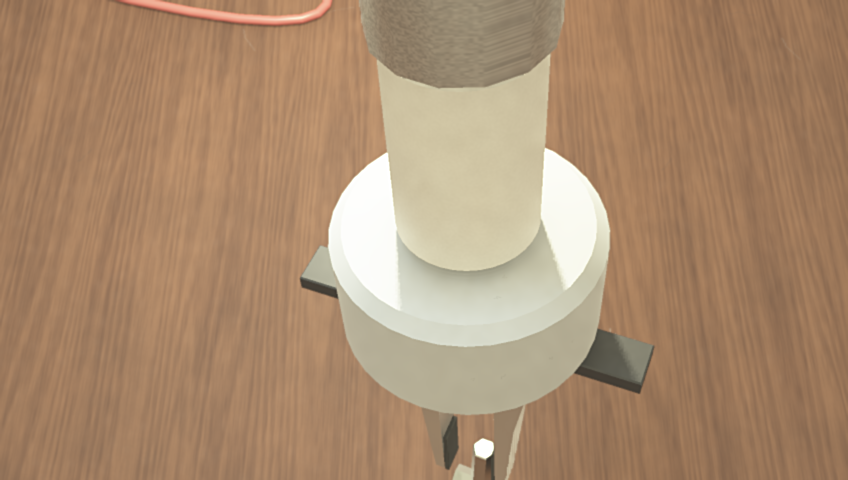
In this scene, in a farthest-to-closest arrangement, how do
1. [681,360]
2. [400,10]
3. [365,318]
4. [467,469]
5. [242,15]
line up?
[242,15] → [681,360] → [467,469] → [365,318] → [400,10]

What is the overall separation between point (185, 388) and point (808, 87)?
456 mm

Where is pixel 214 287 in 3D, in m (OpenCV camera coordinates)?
(-0.127, 0.029, 0.601)

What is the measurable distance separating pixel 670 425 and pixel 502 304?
0.341 meters

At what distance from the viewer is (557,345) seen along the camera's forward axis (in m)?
0.269

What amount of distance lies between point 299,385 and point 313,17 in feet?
0.884

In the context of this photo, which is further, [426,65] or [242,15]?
[242,15]

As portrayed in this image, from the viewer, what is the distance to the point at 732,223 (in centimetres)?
62.9

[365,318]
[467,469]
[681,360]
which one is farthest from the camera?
[681,360]

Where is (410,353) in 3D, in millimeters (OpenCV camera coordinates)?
(-4, 30, 265)

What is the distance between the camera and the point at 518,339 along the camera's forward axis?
256 millimetres

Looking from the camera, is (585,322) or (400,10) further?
(585,322)

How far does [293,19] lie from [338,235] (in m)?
0.447

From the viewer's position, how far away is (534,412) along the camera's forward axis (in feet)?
1.864

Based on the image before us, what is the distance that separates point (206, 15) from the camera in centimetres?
69.4

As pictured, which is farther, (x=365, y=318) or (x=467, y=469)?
(x=467, y=469)

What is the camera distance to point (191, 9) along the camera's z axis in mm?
695

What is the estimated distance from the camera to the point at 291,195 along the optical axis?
633 millimetres

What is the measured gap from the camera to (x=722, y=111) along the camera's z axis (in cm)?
66.9

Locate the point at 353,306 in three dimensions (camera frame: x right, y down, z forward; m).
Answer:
(-0.019, 0.018, 0.269)

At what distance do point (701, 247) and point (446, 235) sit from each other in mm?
404

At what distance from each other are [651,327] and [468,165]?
389 millimetres

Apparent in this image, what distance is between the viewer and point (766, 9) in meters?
0.712
